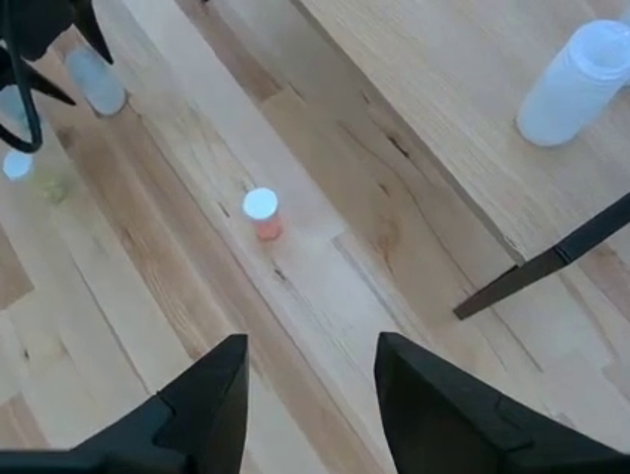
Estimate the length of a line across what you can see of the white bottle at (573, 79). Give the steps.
Physical span: about 3.3 cm
Edge pixels: (551, 62), (606, 105)
Span in the image = sqrt((606 - 551)^2 + (105 - 62)^2) = 70 px
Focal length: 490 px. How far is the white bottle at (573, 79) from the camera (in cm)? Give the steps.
Depth = focal length * physical span / span in the image = 490 * 3.3 / 70 = 23.1 cm
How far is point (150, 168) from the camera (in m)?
0.457
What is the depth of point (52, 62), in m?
0.497
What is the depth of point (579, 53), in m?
0.218
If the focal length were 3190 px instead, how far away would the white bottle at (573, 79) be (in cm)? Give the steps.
Depth = focal length * physical span / span in the image = 3190 * 3.3 / 70 = 150.4 cm
